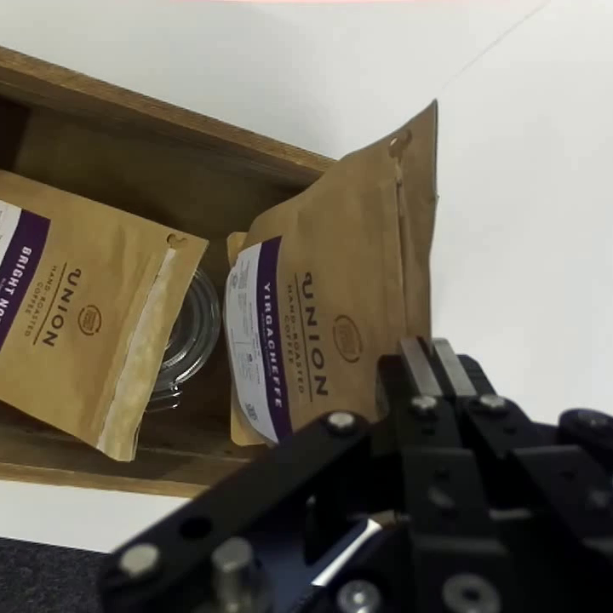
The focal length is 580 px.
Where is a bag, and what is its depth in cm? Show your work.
Position in the image: (56, 275)
Opposite edges: (12, 404), (83, 198)
Span in pixels = √((83 − 12)² + (404 − 198)²) = 218 px
Physical span ≈ 12.5 cm
Distance = focal length × physical span / span in pixels = 580 × 12.5 / 218 = 33.3 cm
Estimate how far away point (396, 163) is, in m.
0.164
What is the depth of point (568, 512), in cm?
8.7
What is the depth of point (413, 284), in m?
0.164
